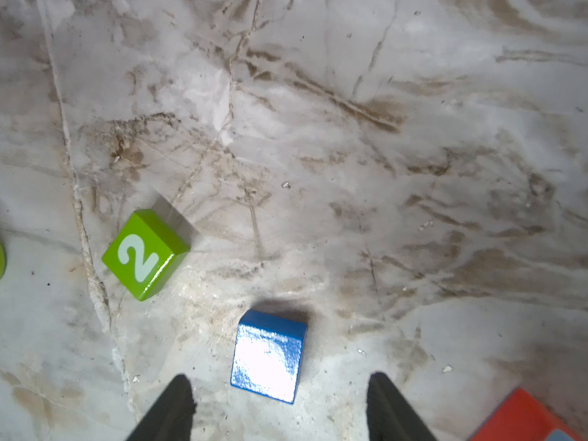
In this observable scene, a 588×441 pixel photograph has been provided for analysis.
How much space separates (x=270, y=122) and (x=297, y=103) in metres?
0.015

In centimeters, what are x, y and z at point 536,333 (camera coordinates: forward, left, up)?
(14.3, -10.0, -4.3)

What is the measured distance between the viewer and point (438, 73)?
0.141 meters

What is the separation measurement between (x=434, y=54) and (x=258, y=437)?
187 millimetres

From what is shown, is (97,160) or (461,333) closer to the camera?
(461,333)

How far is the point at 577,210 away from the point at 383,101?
0.286 feet

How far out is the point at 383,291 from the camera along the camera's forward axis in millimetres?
153

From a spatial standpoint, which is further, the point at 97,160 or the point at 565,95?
the point at 97,160

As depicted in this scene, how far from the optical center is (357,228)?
0.152 metres

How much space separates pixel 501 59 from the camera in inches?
5.40

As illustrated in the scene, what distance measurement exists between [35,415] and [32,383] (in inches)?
0.71

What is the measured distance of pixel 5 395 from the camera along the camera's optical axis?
0.195 meters

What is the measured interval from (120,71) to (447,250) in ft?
0.591

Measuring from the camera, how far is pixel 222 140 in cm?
16.0

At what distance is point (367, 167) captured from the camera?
0.150 meters

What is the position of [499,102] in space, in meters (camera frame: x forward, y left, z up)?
(0.139, -0.085, 0.046)

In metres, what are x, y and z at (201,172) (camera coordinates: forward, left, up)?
(0.163, 0.047, 0.023)

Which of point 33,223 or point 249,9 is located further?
point 33,223

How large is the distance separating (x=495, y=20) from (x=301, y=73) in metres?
0.082

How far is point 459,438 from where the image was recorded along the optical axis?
0.152 m

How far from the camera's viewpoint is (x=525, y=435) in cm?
12.9
